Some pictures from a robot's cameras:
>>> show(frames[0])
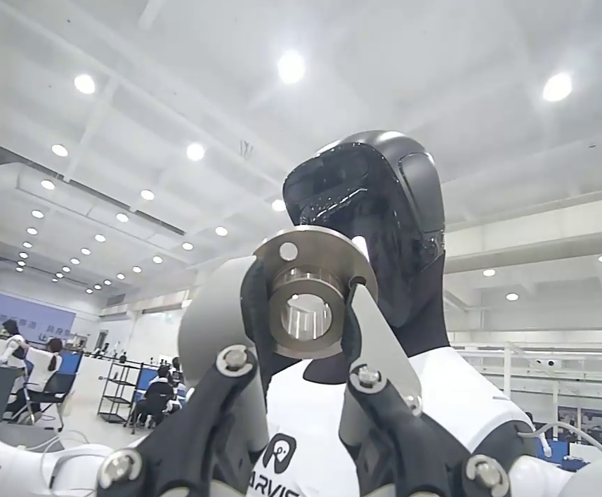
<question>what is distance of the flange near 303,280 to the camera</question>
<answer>0.12 m</answer>
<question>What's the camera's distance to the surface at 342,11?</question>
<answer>3.91 m</answer>
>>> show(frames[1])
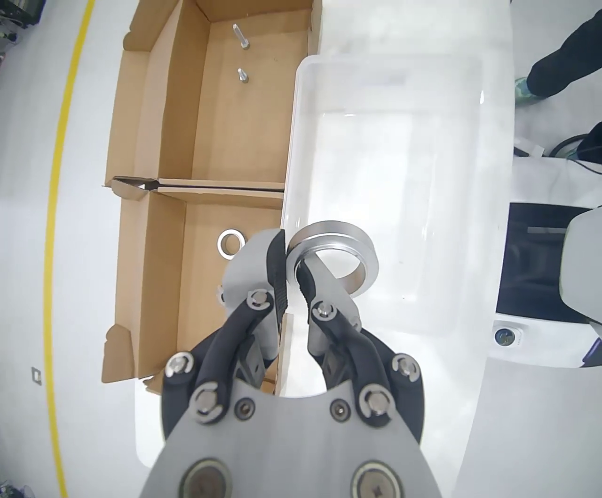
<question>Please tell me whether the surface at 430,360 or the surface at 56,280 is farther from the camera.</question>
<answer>the surface at 56,280</answer>
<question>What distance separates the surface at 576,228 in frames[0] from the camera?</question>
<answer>5.31 m</answer>
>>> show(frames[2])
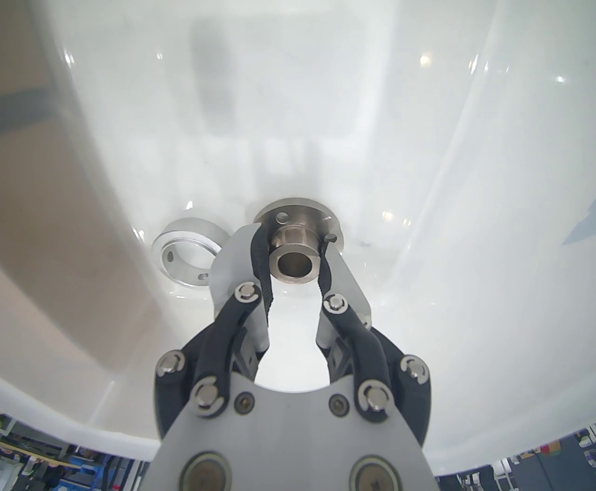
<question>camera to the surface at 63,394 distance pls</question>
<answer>0.09 m</answer>
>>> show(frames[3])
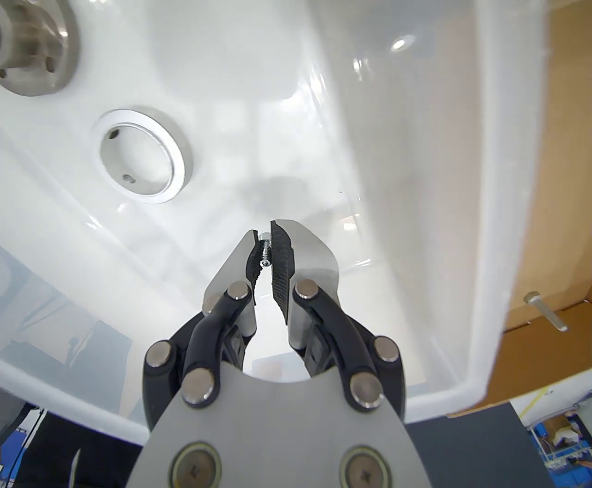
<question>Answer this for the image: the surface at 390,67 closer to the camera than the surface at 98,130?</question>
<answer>yes</answer>
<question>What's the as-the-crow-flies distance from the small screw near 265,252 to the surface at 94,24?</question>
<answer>0.13 m</answer>
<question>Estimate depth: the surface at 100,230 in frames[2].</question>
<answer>0.12 m</answer>
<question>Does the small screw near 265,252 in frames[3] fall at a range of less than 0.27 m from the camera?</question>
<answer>yes</answer>
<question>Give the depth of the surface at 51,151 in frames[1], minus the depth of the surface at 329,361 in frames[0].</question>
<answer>1.04 m</answer>
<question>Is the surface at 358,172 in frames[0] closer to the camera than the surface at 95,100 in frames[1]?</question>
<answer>yes</answer>
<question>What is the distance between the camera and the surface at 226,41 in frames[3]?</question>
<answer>0.09 m</answer>
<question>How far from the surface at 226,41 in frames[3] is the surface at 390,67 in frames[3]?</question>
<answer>0.07 m</answer>
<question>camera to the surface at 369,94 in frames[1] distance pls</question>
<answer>0.30 m</answer>
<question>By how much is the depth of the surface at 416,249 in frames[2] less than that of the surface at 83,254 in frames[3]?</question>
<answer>0.03 m</answer>
